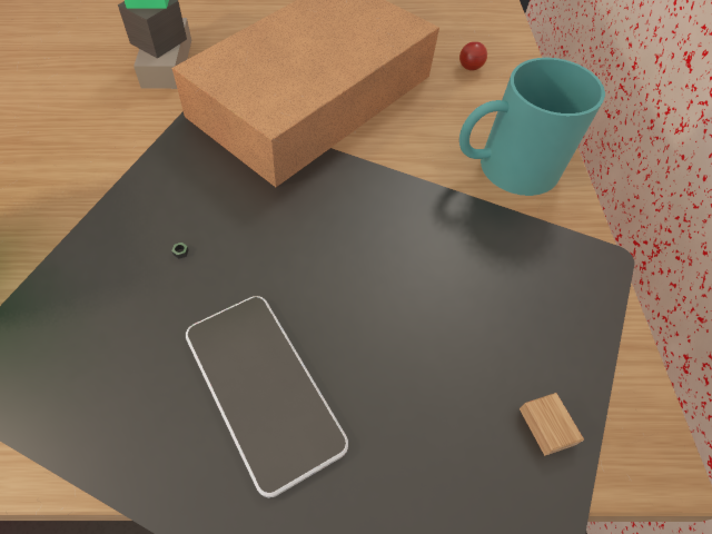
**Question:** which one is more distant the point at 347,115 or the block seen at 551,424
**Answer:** The point at 347,115

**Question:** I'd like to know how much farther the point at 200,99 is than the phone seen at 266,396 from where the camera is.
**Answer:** 5.0 inches

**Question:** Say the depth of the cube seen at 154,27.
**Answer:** 22.3 inches

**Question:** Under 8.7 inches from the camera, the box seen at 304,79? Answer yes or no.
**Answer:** No

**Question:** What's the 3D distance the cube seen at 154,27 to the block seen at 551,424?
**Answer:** 21.9 inches

